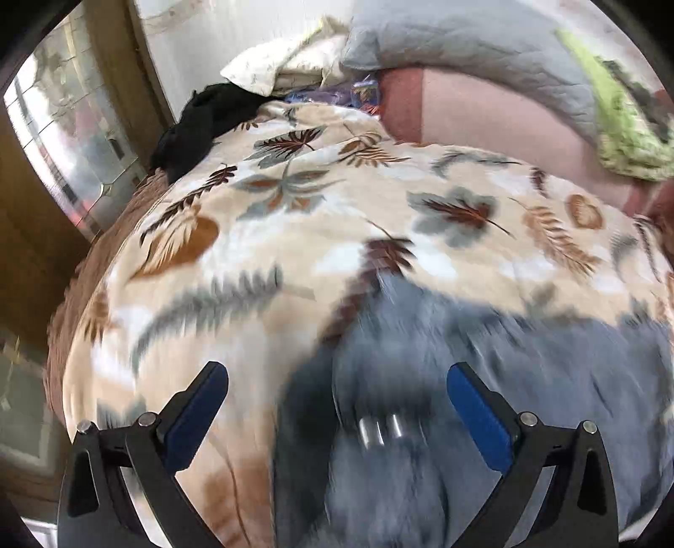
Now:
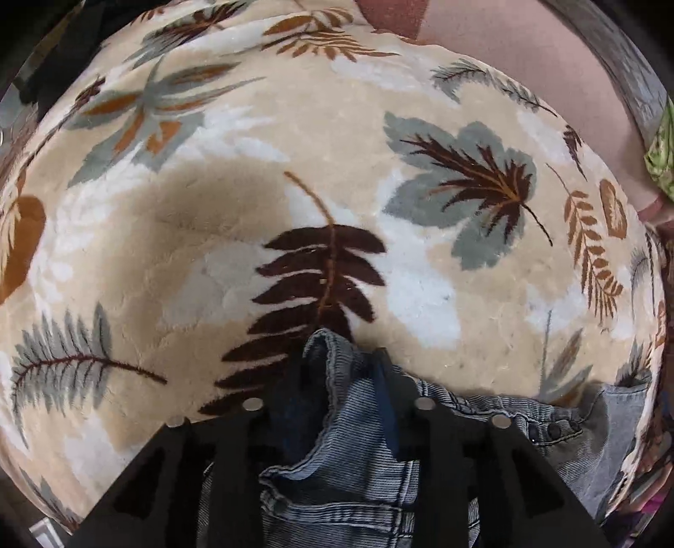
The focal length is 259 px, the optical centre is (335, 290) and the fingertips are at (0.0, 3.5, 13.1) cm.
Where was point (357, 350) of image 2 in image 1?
[408, 282]
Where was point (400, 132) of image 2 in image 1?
[414, 200]
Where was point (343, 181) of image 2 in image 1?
[391, 222]
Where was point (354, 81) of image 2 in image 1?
[389, 178]
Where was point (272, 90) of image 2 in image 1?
[351, 185]
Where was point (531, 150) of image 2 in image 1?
[497, 193]
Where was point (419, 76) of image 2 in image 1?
[423, 168]
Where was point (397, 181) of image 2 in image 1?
[415, 219]
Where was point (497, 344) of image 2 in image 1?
[481, 281]
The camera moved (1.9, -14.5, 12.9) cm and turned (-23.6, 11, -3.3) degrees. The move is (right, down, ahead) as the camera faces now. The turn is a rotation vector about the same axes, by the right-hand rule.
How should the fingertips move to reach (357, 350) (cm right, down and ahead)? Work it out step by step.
In image 1: (408, 282)
Lens distortion: small
Without the rotation = (408, 282) rotated by (23.6, -11, 3.3) degrees = (364, 173)
Disparity in y = 173 - 350 = -177 px
Pixels from centre = 173 - 290 = -117 px
Depth = (focal length × move down - pixels from centre × move ahead) / disparity = (259 × (-14.5) - (-117) × 12.9) / (-177) = (-3755.5 - (-1509.3)) / (-177) = -2246.2 / (-177) = 12.7 cm
Right of the camera = (x - centre x) × depth / focal length = (357 - 335) × 12.7 / 259 = 1.1 cm
Down from the camera = (y - centre y) × depth / focal length = (350 - 290) × 12.7 / 259 = 2.9 cm
From the fingertips = (right, down, depth) - fingertips = (1.1, 2.9, 12.7) - (0.0, 3.5, 13.1) = (1.1, -0.6, -0.4) cm
If I closed now, would that point be between the fingertips? yes
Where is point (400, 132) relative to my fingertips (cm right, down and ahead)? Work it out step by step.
In image 1: (414, 200)
Lens distortion: too large to triangulate
Depth ≈ 15.0 cm
Right of the camera ≈ 4.4 cm
Down from the camera ≈ -10.8 cm
From the fingertips = (right, down, depth) - fingertips = (4.4, -10.8, 15.0) - (0.0, 3.5, 13.1) = (4.4, -14.3, 1.9) cm
If I closed now, would that point be between the fingertips? no
